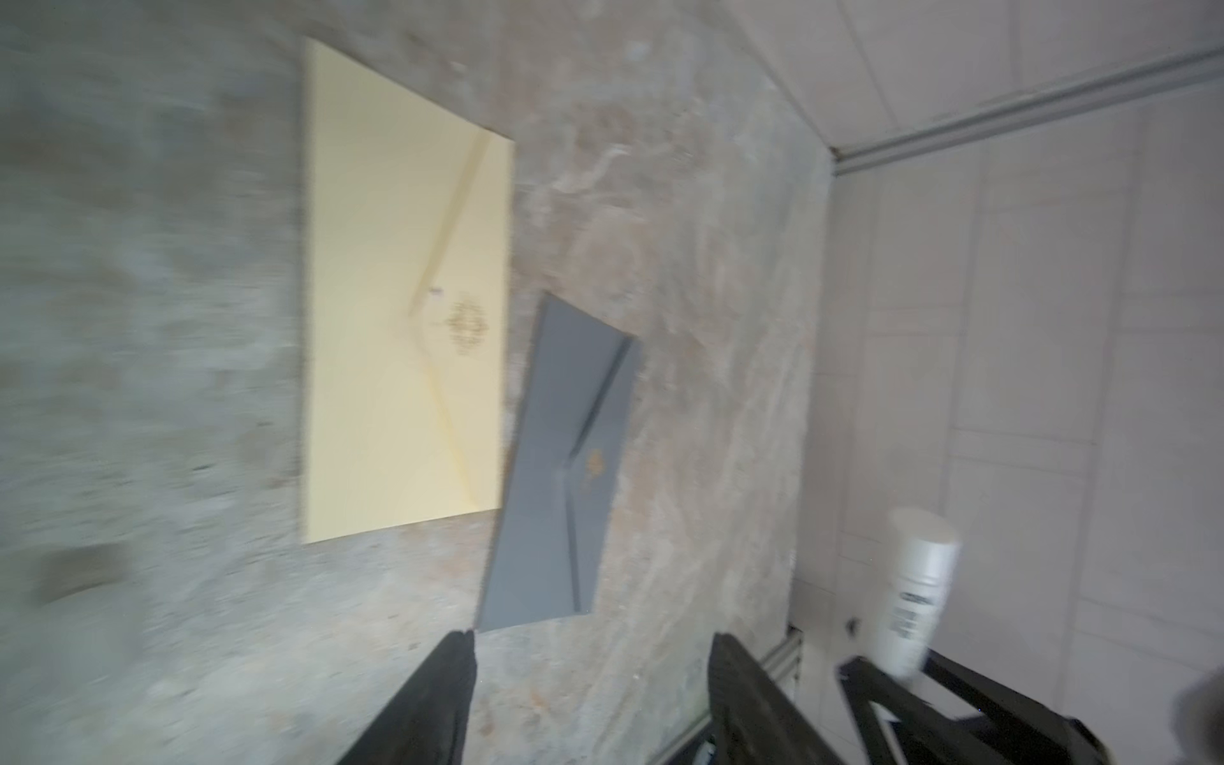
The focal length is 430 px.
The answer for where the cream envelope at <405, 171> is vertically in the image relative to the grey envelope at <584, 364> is up.
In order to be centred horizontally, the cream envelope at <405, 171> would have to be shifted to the right.
